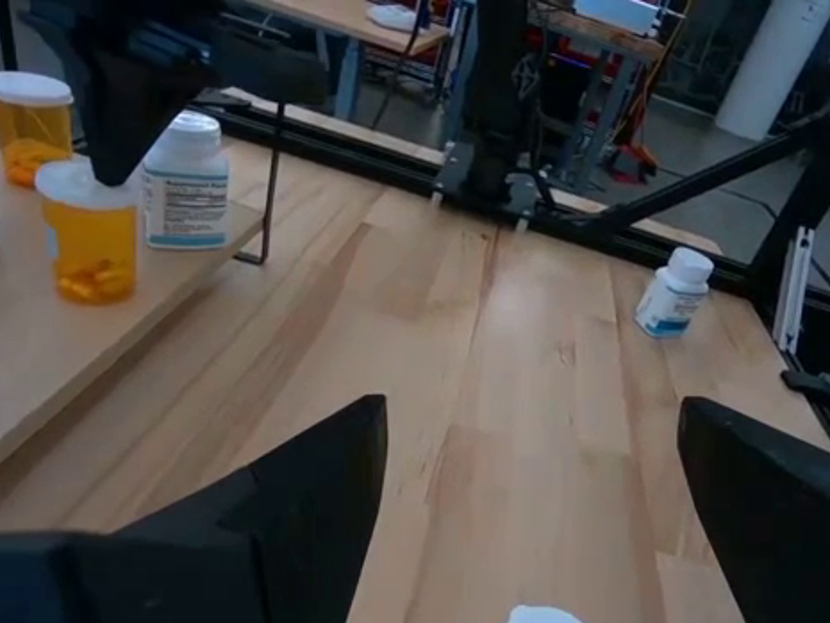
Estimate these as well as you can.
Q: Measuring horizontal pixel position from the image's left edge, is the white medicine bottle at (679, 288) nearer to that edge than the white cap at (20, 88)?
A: no
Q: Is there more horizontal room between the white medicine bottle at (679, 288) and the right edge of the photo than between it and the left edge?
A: no
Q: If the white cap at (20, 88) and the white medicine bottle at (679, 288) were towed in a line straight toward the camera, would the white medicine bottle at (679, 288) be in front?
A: no
